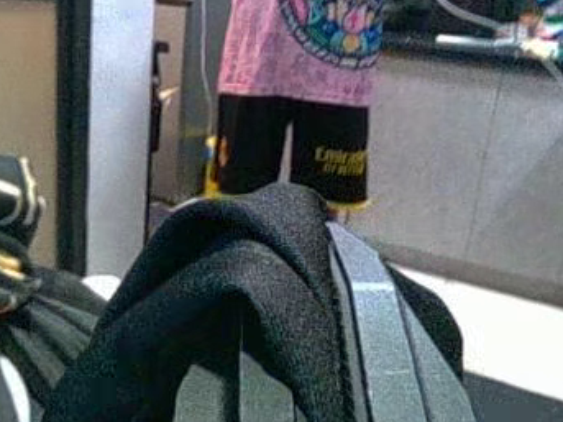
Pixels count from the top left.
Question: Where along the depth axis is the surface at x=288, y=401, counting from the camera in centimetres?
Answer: 7.7

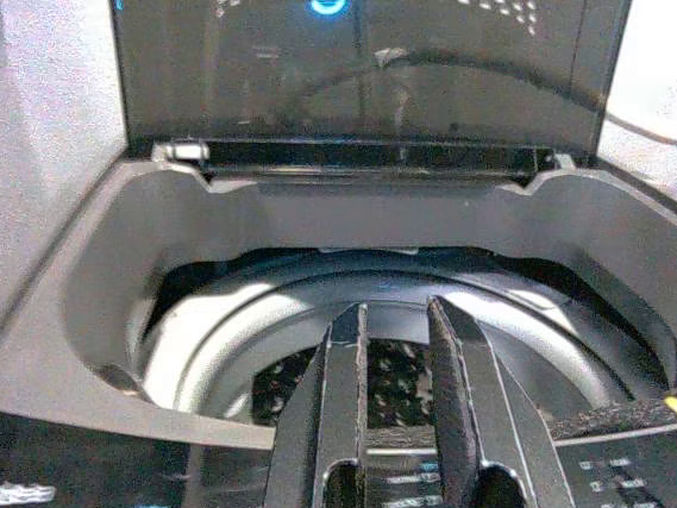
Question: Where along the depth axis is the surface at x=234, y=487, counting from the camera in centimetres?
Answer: 15.8

